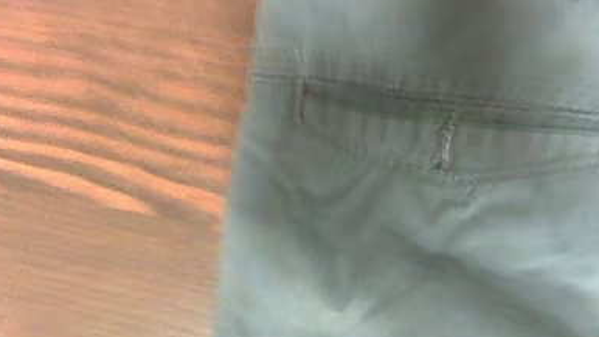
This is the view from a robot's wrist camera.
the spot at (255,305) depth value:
216 mm.
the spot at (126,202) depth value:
230 mm.
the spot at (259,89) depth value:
231 mm.
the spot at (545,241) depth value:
207 mm.
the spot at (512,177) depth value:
213 mm.
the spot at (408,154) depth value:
219 mm.
